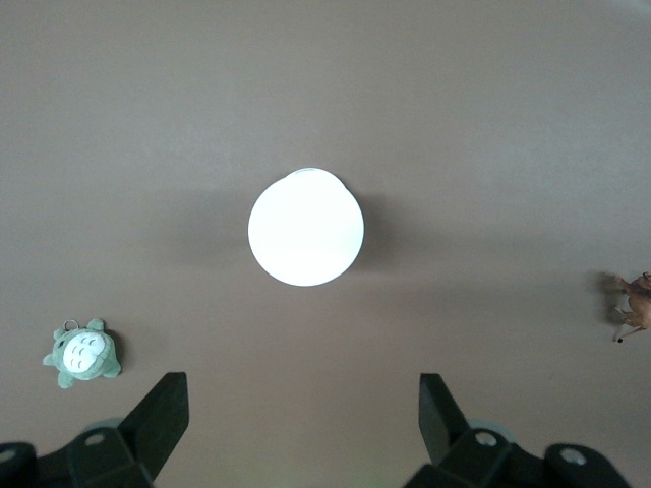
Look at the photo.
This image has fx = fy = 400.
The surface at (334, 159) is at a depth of 23.7 in.
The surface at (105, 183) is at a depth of 24.1 in.
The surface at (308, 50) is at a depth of 22.8 in.
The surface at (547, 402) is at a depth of 25.9 in.
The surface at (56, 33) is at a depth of 22.8 in.
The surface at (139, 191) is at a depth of 24.2 in.
